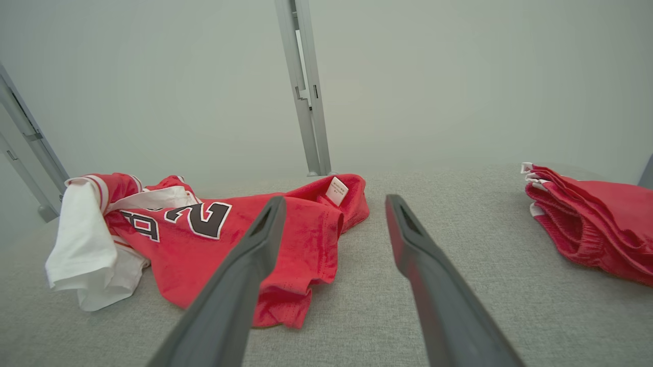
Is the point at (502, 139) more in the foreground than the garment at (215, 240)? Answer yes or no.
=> no
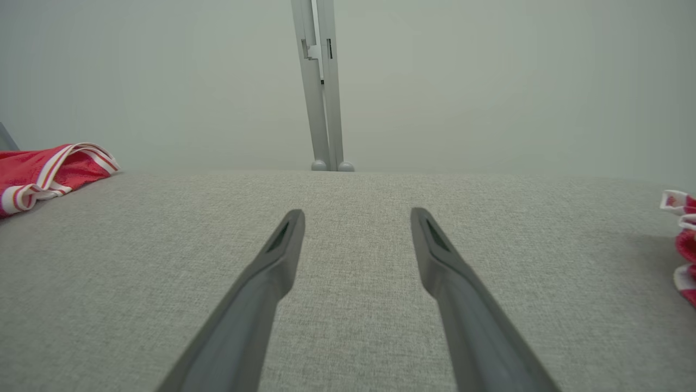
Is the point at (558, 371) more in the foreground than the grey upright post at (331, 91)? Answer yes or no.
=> yes
